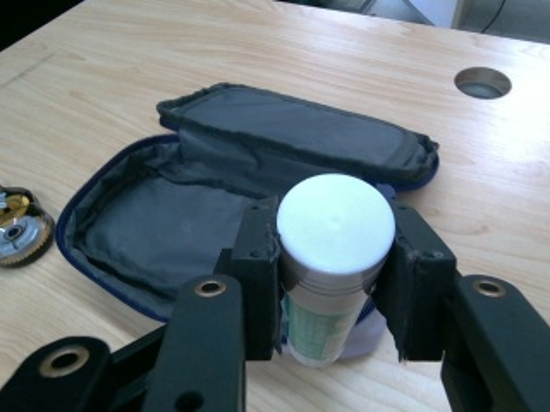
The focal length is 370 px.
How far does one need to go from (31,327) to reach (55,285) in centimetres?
2.9

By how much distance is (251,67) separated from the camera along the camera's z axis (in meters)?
0.40

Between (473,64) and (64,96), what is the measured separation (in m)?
0.43

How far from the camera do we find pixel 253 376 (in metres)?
0.21

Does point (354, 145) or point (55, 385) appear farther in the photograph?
point (354, 145)

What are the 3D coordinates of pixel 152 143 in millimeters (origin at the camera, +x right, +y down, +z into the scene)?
(-94, -48, 292)

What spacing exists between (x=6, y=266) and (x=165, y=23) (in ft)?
1.15

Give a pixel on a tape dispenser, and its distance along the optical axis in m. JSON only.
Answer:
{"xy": [12, 227], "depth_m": 0.288}

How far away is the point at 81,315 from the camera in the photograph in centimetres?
25.2

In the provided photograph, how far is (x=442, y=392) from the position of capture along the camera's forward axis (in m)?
0.19

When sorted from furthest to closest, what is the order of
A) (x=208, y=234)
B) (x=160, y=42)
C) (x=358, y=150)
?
1. (x=160, y=42)
2. (x=208, y=234)
3. (x=358, y=150)

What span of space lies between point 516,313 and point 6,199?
0.35 m

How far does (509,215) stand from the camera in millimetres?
249

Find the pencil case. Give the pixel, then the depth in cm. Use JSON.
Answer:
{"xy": [183, 213], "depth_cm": 27.8}

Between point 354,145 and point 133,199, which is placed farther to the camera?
point 133,199

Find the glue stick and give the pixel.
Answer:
[334, 222]

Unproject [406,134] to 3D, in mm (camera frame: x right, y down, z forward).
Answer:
(99, -54, 276)

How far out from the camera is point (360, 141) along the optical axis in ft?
0.85

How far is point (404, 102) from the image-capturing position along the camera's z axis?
1.101ft

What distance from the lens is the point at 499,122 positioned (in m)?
0.30
